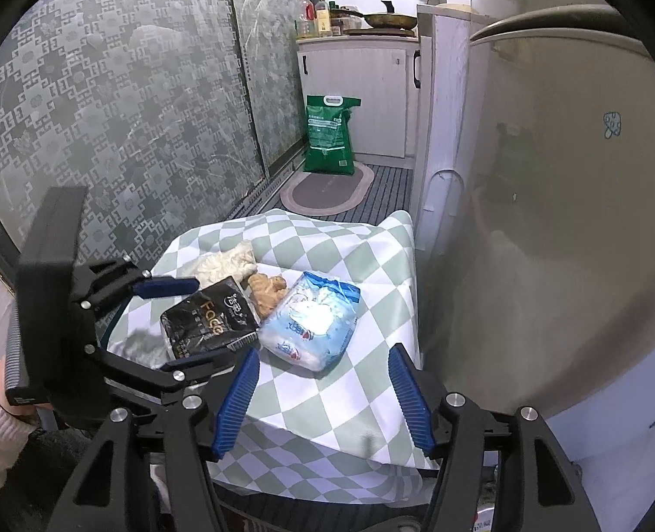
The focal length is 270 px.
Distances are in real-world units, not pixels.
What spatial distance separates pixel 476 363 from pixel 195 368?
0.24m

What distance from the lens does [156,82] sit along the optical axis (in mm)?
451

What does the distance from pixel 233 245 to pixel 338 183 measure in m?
1.07

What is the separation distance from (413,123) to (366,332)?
4.266 feet

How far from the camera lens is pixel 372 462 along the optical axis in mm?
137

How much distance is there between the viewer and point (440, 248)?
1.772ft

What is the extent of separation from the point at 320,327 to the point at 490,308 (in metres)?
0.17

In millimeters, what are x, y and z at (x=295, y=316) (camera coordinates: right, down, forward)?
(-23, 37, 192)

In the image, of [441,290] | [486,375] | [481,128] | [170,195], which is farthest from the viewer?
[170,195]

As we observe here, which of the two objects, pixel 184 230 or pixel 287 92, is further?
pixel 287 92

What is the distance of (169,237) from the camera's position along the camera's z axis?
656 mm

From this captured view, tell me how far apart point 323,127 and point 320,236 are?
116.7cm

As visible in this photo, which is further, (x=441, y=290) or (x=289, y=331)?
(x=441, y=290)

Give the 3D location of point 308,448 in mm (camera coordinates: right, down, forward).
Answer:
(-13, 125, 150)

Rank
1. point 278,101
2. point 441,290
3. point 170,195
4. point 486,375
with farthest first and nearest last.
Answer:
point 278,101 → point 170,195 → point 441,290 → point 486,375

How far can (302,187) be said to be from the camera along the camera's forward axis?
49.58 inches

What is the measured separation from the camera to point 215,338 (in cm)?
18.3

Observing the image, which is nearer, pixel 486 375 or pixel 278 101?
pixel 486 375

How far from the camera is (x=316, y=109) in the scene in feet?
3.93

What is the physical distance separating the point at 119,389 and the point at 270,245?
198 mm

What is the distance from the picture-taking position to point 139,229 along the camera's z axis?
545mm

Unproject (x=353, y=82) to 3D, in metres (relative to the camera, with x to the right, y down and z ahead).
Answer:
(0.133, -0.913, 1.086)

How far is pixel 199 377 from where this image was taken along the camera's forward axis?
5.58 inches
